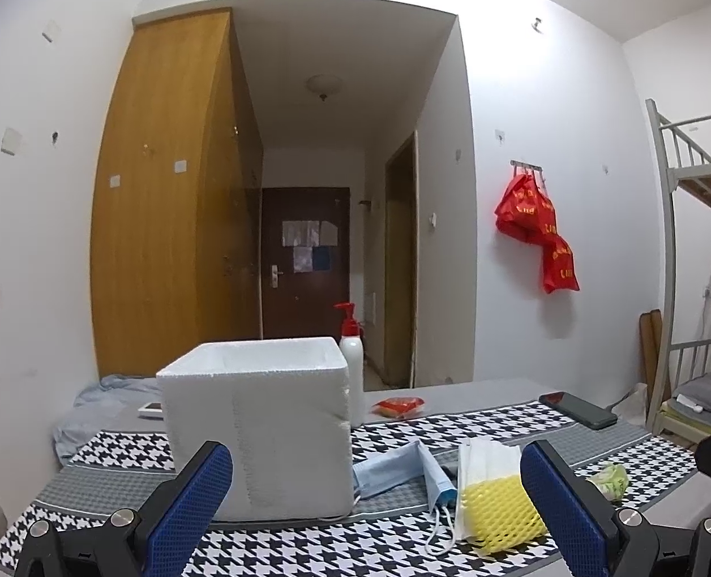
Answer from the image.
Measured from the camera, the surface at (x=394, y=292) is 304.5 cm away.
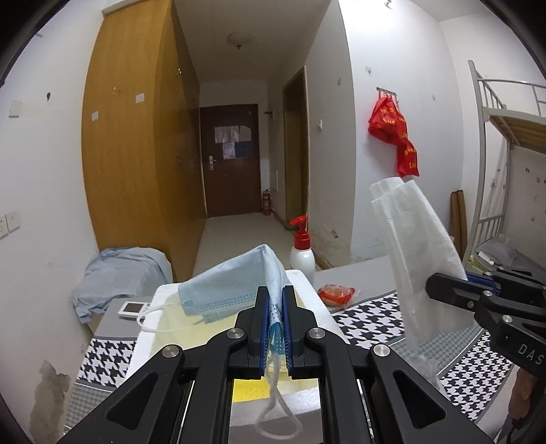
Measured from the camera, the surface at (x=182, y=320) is 20.7 cm away.
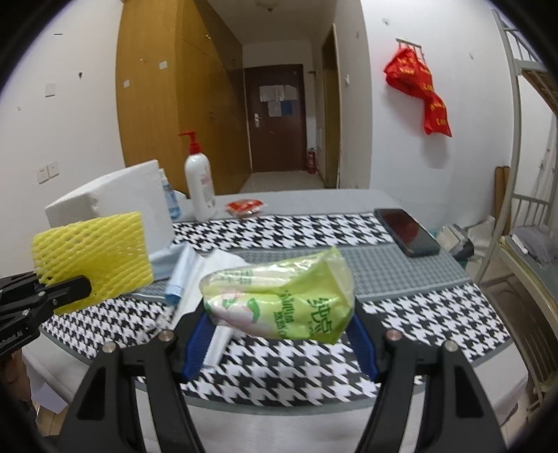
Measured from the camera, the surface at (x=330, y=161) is 265.7 cm away.
